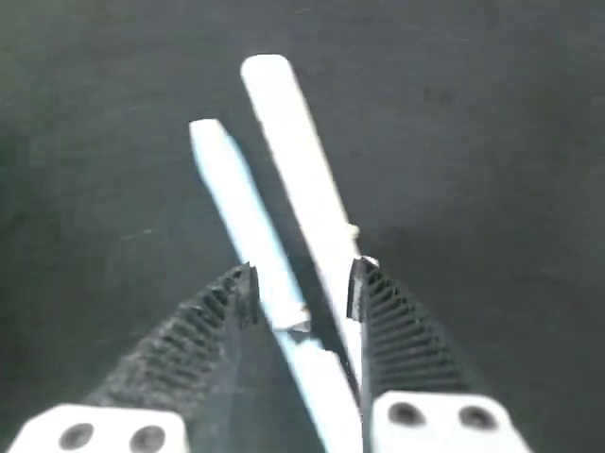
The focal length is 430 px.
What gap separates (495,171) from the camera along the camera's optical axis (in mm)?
159

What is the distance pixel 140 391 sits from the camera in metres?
0.082

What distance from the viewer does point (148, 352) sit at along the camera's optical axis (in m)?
0.092

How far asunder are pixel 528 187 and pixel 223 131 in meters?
0.114

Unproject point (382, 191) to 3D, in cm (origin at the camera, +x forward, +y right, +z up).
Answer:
(15.7, 3.1, 1.1)

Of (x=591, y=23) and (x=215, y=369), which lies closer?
(x=215, y=369)

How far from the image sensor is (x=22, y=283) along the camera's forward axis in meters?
0.150

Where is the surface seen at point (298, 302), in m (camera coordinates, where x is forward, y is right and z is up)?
(0.146, 0.000, -0.027)

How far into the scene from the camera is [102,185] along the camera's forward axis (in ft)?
0.499

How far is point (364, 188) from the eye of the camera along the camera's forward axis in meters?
0.156

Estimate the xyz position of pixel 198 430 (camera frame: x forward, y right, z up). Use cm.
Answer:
(7.6, -1.8, -3.7)

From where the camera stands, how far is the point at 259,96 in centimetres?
14.6

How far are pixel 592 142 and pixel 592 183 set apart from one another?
0.016 metres

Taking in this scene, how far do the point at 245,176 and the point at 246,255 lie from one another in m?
0.027

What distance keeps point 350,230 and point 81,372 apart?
0.350ft

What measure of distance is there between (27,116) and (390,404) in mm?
151

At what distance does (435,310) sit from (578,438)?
0.072 metres

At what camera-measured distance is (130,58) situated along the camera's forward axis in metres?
0.154

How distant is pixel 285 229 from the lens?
0.507 feet

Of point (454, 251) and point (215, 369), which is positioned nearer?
point (215, 369)
